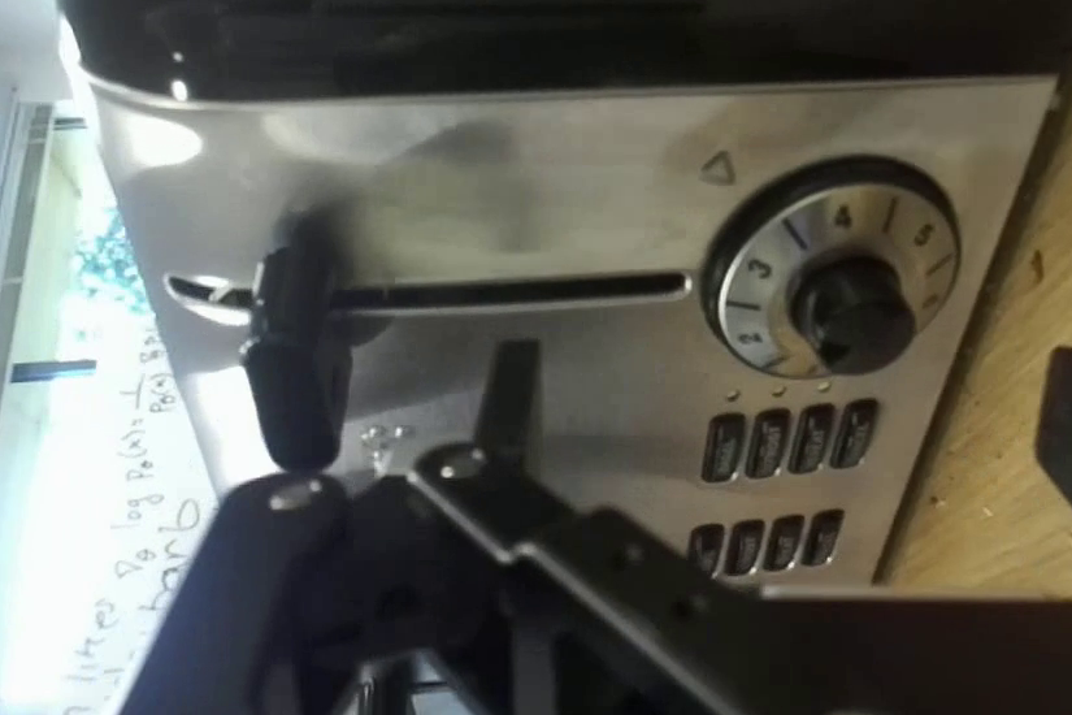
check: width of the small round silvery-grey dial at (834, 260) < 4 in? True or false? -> true
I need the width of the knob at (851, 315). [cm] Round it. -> 2 cm, roughly.
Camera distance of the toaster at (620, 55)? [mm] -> Around 148 mm.
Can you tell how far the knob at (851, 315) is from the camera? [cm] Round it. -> Somewhere near 17 cm.
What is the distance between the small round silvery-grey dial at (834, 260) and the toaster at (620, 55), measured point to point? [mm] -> They're about 54 mm apart.
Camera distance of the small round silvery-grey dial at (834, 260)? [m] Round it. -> Roughly 0.17 m.
